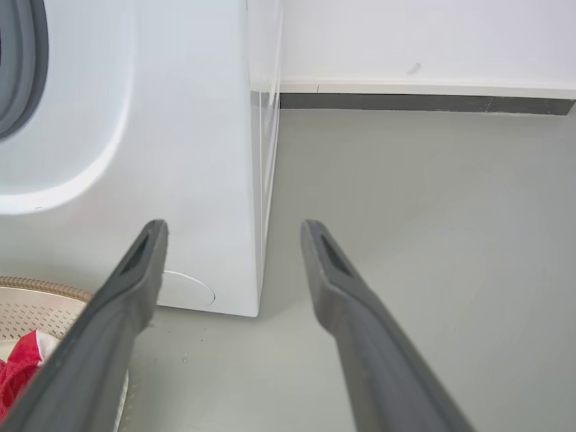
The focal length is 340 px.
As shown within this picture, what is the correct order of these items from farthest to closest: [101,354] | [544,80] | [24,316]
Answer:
[544,80]
[24,316]
[101,354]

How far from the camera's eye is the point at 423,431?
60mm

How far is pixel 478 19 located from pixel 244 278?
724 mm

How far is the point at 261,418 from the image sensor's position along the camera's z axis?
0.436 m

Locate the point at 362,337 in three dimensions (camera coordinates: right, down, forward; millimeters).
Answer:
(16, 26, 77)

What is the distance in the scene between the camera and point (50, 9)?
0.631ft

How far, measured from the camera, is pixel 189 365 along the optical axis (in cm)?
46.9

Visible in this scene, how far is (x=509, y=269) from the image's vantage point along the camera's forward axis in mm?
607

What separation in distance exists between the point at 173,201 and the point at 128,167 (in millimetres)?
52

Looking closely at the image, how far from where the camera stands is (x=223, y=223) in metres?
0.323

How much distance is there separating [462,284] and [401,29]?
0.534 metres

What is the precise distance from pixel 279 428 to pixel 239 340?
0.125 meters

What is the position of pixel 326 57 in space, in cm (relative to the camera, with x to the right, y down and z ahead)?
(8.7, -37.0, 80.4)

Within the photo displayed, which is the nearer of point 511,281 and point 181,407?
point 181,407

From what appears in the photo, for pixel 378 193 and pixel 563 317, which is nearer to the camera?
pixel 563 317

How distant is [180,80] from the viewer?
0.209 metres

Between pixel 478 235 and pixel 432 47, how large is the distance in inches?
16.54

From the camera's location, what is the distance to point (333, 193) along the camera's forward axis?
2.317 feet

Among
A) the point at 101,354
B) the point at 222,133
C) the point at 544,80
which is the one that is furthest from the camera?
the point at 544,80

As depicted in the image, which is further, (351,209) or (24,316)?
(351,209)

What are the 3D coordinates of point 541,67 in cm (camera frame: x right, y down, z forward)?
(54.6, -32.3, 80.9)

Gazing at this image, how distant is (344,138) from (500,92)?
36.3cm

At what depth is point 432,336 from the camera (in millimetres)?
526
